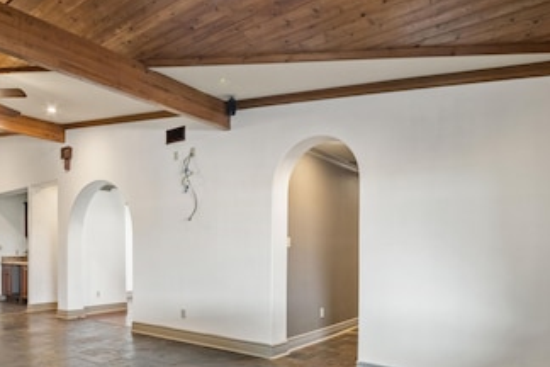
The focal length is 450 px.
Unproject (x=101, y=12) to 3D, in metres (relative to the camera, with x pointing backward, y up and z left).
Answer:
(-3.45, 1.27, 1.34)

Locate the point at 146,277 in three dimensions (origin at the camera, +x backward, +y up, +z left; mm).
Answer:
(-5850, -1305, 1784)

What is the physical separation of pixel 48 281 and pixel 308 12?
23.8ft

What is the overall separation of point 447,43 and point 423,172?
1.05m

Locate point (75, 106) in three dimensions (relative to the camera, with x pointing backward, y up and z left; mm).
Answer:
(-5960, 1029, 2740)

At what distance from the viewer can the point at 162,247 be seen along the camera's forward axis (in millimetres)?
5752

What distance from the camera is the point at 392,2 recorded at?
3.17 metres

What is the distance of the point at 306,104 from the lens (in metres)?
4.87

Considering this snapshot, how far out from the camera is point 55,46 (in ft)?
11.0

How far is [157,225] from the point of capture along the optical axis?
5.84 m

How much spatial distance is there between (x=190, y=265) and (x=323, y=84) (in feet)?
8.70

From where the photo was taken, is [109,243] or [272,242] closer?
[272,242]

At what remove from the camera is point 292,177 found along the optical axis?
5.55 meters

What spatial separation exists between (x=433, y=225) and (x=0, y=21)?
370 centimetres

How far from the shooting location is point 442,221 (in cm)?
404

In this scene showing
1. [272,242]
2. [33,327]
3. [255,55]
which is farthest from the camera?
[33,327]

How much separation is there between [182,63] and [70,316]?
199 inches

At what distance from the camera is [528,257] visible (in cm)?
371

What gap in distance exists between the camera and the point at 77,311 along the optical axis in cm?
704

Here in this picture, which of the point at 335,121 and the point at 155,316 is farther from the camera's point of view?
the point at 155,316

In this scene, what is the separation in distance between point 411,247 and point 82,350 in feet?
12.5

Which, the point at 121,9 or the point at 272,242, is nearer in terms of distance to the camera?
the point at 121,9

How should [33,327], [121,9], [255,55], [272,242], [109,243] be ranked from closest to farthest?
[121,9]
[255,55]
[272,242]
[33,327]
[109,243]
